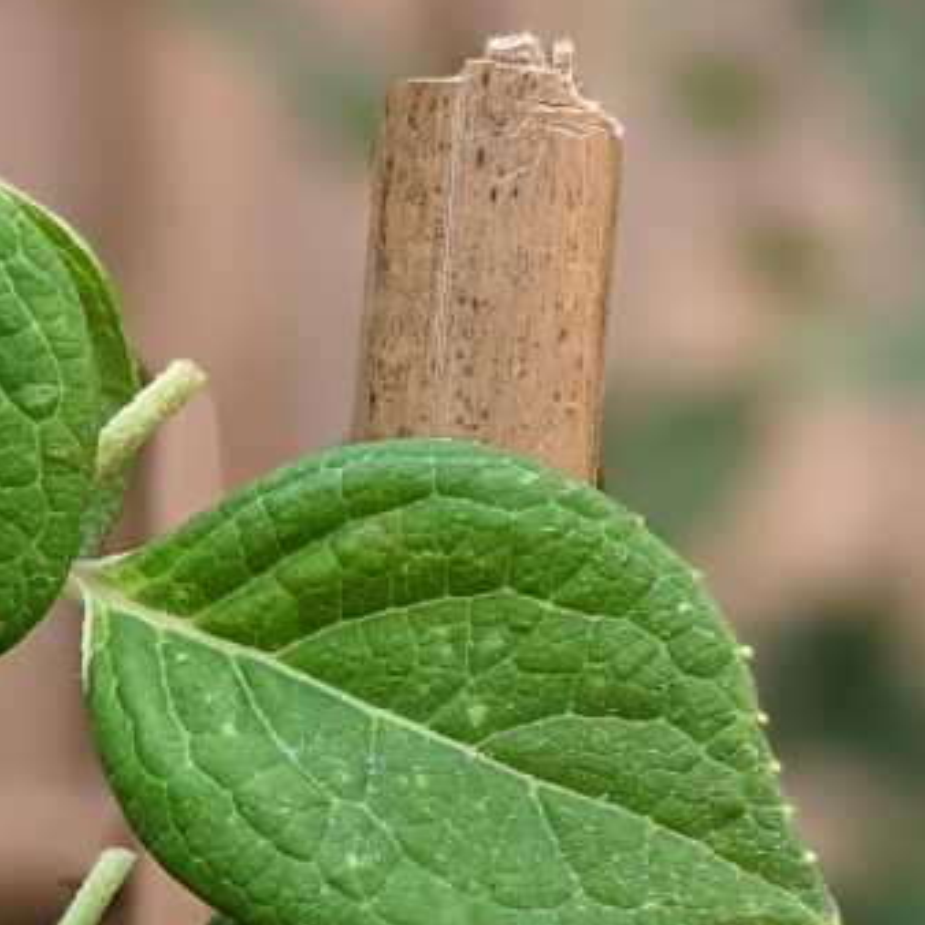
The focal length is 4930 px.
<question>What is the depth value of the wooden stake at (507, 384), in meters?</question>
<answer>around 0.274 meters</answer>
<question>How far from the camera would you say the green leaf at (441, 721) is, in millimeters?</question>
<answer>around 246 millimeters</answer>
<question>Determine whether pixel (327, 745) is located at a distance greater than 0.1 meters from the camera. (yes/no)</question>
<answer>yes</answer>
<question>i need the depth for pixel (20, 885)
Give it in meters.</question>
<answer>around 0.322 meters</answer>
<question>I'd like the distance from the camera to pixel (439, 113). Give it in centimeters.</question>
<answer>around 27.8 centimeters</answer>
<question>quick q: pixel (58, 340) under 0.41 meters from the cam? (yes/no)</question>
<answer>yes</answer>
